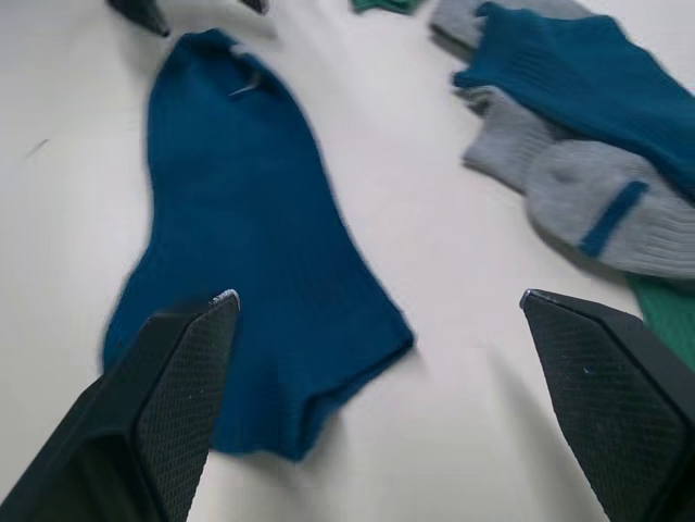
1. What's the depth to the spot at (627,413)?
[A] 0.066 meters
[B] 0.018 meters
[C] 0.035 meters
[A] 0.066 meters
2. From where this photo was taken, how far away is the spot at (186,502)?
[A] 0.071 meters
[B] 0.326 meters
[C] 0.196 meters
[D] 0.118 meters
[A] 0.071 meters
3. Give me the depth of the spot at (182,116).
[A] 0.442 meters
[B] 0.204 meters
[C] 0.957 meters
[B] 0.204 meters
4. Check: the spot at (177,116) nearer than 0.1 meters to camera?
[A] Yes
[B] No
[B] No
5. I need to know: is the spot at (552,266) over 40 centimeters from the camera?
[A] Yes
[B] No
[B] No
